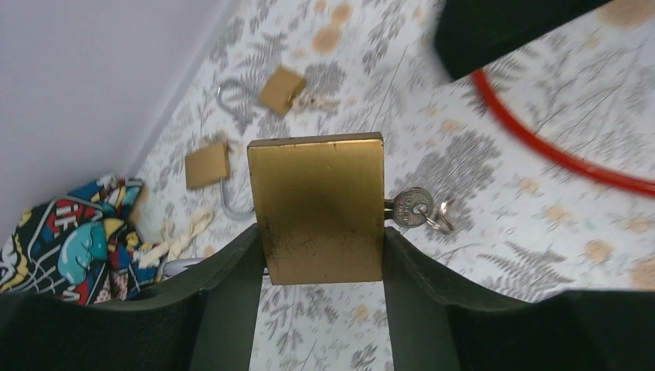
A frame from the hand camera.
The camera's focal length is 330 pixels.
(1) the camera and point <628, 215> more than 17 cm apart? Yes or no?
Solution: Yes.
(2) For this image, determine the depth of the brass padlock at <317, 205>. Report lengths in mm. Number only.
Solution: 128
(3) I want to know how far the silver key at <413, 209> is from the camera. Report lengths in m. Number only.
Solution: 0.140
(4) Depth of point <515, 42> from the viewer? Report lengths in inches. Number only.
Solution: 3.0
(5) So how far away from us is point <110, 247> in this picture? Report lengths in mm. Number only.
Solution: 433
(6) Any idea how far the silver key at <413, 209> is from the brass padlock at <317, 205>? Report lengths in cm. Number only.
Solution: 4.2
